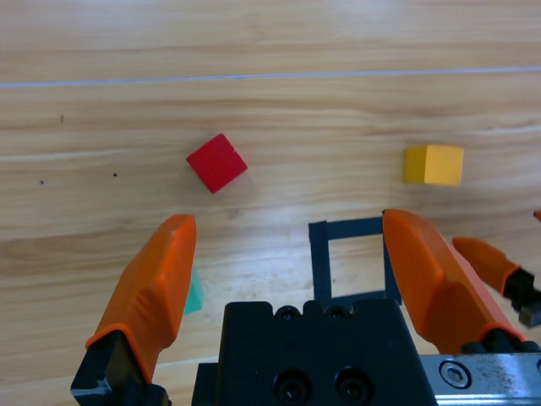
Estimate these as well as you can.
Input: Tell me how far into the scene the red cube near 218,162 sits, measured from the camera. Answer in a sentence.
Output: In camera coordinates, the red cube near 218,162 has a depth of 29.6 centimeters.
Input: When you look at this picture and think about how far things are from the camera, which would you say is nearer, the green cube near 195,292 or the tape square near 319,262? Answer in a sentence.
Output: In the depth comparison of the green cube near 195,292 and the tape square near 319,262, the closer one is the green cube.
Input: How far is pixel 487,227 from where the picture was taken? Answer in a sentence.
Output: In this image, the depth of pixel 487,227 is roughly 38.2 centimeters.
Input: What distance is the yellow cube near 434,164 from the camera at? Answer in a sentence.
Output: The z-distance from the camera to the yellow cube near 434,164 is 32.6 centimeters.
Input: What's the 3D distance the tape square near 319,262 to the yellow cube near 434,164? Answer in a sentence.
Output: The distance of the tape square near 319,262 from the yellow cube near 434,164 is about 15.2 centimeters.
